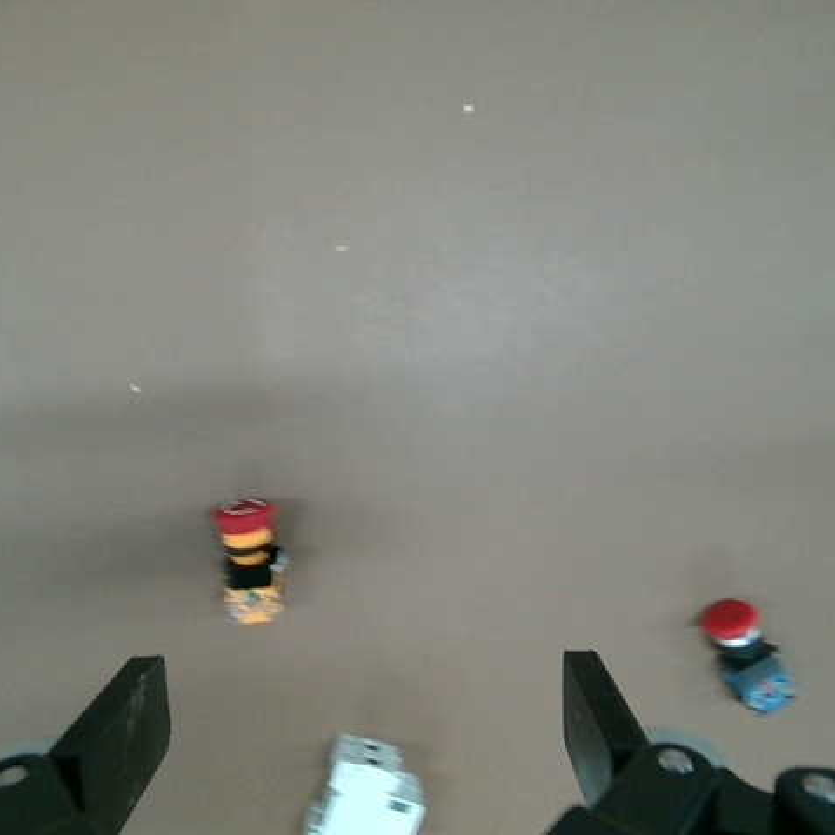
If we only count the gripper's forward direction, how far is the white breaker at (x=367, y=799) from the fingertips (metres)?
The white breaker at (x=367, y=799) is 0.269 metres ahead.

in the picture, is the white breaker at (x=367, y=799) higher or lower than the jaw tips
In the picture, the white breaker at (x=367, y=799) appears lower than the jaw tips.

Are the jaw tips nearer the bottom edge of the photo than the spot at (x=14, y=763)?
No.

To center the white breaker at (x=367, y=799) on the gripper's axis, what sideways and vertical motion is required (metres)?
It's 0.015 metres left and 0.232 metres down.

